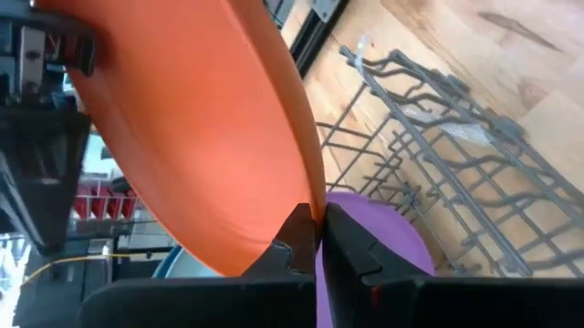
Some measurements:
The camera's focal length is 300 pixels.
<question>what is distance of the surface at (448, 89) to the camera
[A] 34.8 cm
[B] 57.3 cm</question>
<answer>[A]</answer>
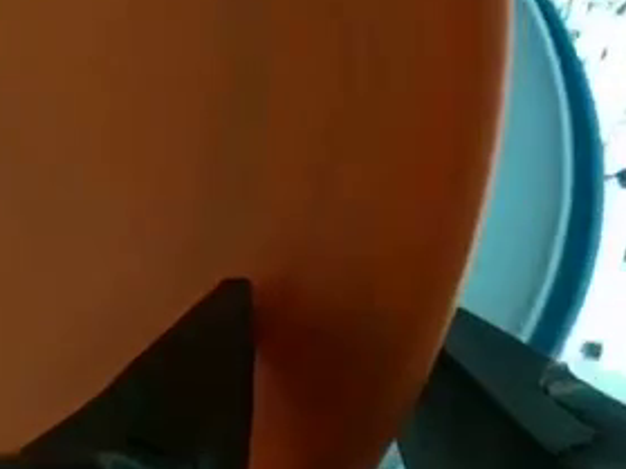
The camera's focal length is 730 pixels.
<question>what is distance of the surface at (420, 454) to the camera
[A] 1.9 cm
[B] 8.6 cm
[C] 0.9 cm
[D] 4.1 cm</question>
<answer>[B]</answer>
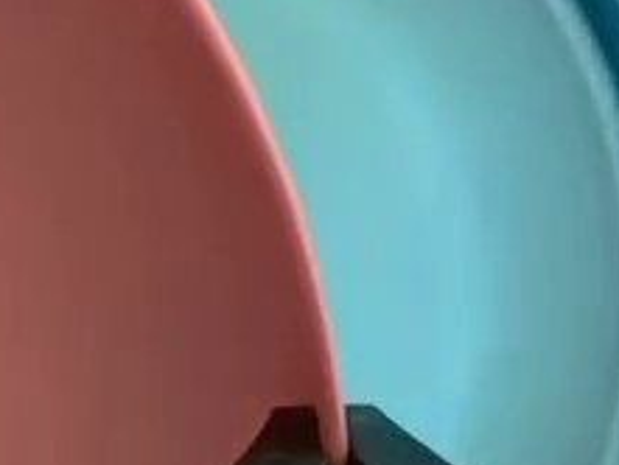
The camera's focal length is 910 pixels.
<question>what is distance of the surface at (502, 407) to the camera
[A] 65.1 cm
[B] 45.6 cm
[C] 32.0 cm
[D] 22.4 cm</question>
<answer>[D]</answer>
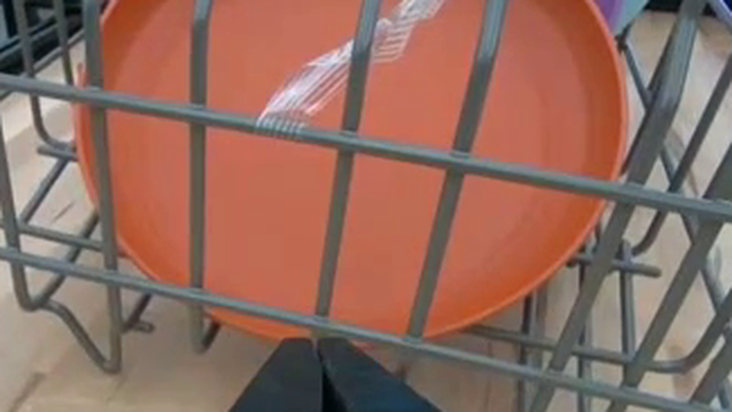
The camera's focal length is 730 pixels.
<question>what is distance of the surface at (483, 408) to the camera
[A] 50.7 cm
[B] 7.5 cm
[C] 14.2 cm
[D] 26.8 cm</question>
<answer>[D]</answer>
